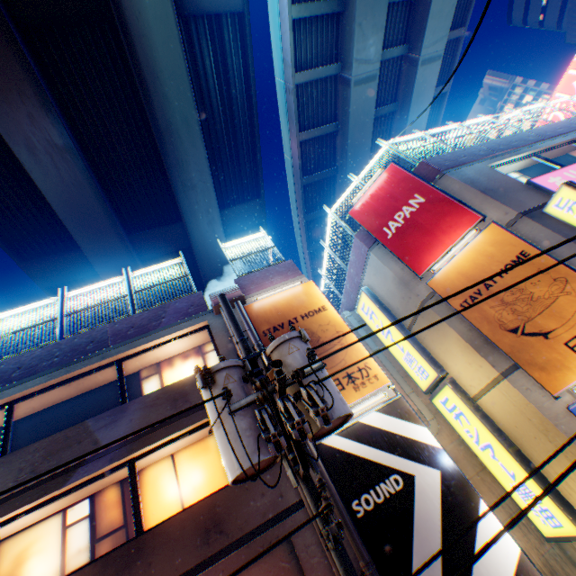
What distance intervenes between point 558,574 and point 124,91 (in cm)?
2611

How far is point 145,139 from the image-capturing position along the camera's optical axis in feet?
58.2

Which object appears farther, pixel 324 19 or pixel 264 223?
pixel 264 223

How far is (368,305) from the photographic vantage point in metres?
12.6

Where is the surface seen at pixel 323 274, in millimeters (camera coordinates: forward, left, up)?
(16750, -2068, 759)

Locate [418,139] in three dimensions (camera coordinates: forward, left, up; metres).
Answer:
(24.17, -10.92, 12.43)

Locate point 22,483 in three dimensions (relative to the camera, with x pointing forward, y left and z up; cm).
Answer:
(308, 283, -209)

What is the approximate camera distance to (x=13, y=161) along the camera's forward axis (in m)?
15.7

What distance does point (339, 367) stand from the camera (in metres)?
8.09

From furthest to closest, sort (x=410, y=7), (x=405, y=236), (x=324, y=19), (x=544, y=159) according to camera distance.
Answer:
(x=410, y=7)
(x=324, y=19)
(x=544, y=159)
(x=405, y=236)

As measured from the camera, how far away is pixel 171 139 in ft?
55.7

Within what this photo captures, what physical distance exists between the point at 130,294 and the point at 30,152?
36.7ft

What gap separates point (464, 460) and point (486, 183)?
9515mm

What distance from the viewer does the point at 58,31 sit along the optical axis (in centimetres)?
1338

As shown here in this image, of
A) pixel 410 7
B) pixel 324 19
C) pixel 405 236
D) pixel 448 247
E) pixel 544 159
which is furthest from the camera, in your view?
pixel 410 7

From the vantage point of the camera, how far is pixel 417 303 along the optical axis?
33.3 ft

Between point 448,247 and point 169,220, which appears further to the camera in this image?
point 169,220

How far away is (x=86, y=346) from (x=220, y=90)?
1691 centimetres

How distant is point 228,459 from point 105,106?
19505 mm

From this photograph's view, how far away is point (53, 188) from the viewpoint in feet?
52.3

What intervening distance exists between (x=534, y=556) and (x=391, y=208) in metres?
11.6

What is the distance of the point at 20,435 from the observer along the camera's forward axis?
8195 mm

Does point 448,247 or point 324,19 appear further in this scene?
point 324,19
